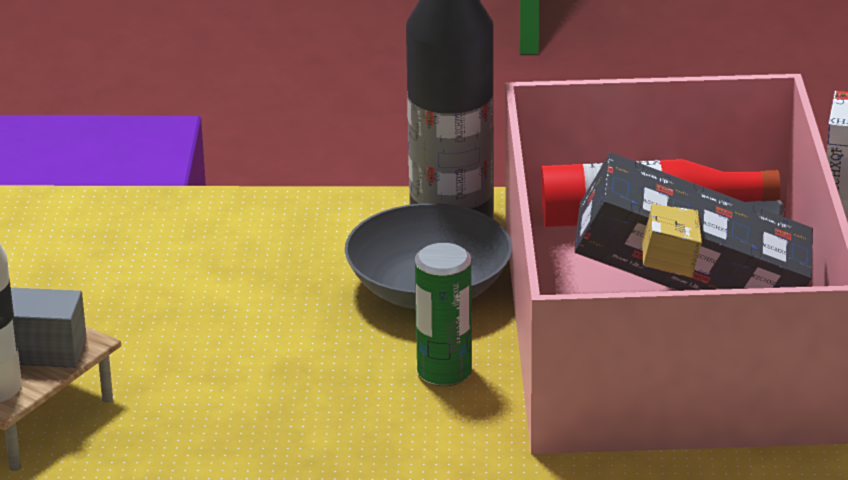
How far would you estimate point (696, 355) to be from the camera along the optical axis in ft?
7.978

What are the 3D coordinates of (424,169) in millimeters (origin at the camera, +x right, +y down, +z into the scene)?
(1, -72, 2756)

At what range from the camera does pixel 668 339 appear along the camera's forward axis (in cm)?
242.1

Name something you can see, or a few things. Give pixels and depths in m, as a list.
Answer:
- can (443,314): 2.529 m
- box (725,229): 2.523 m

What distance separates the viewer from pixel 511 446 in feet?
8.186

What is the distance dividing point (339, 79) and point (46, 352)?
2420 millimetres

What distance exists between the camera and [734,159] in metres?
2.781

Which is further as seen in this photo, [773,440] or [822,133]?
[822,133]

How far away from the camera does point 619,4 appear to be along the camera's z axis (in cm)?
510.9

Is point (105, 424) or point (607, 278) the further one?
point (607, 278)

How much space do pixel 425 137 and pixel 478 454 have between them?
394 millimetres

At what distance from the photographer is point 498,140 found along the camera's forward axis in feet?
15.360

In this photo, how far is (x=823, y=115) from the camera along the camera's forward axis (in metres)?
4.738

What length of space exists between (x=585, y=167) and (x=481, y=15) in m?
0.190

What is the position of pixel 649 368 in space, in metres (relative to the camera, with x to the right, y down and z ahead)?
(0.204, 0.116, 2.438)

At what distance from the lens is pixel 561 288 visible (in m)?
2.713

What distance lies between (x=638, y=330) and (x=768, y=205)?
1.113 feet

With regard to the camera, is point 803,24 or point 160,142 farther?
point 803,24
